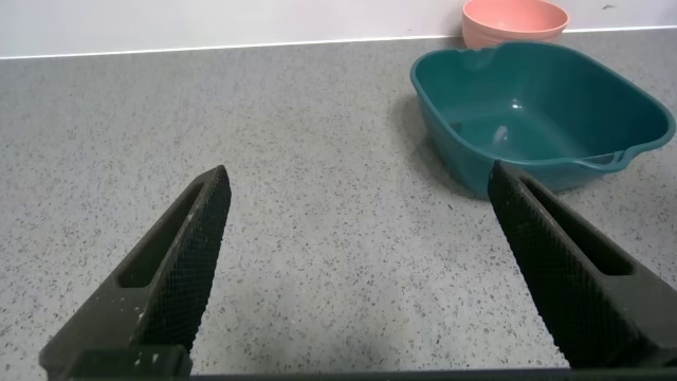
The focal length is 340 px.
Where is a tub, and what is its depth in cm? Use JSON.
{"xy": [540, 116], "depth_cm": 42.3}
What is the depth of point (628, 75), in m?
0.502
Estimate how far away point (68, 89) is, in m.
0.505
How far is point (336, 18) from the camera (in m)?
0.573
